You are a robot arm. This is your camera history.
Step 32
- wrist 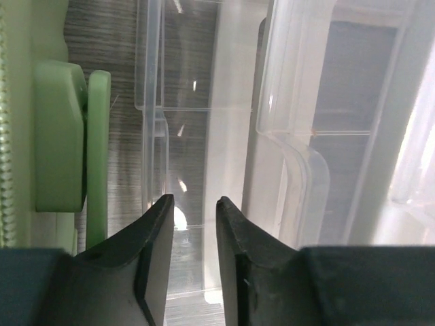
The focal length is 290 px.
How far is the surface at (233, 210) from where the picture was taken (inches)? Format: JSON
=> {"estimate_in": 4.7}
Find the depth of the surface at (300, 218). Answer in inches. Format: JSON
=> {"estimate_in": 9.6}
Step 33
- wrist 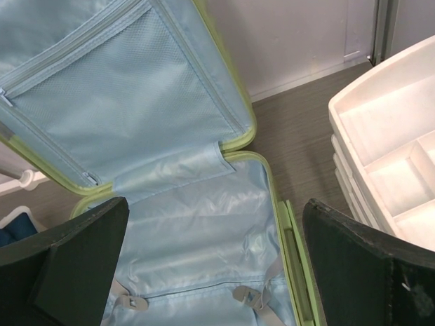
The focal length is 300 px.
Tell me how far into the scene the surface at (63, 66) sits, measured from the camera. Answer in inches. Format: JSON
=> {"estimate_in": 18.4}
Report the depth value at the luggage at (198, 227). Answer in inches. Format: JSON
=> {"estimate_in": 24.7}
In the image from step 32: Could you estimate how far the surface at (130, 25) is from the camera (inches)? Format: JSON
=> {"estimate_in": 6.4}
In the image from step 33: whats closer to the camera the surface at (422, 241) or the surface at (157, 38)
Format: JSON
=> {"estimate": "surface at (422, 241)"}
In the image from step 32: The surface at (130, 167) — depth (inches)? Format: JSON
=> {"estimate_in": 7.3}
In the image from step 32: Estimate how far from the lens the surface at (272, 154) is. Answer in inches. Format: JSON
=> {"estimate_in": 8.4}
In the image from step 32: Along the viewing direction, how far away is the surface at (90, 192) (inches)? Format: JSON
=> {"estimate_in": 3.3}
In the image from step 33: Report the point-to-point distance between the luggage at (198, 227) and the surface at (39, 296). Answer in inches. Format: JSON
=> {"estimate_in": 22.0}
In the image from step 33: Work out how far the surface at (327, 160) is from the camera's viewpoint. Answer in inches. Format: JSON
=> {"estimate_in": 23.4}
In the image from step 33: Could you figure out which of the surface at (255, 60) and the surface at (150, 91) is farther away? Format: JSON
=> {"estimate": "surface at (255, 60)"}
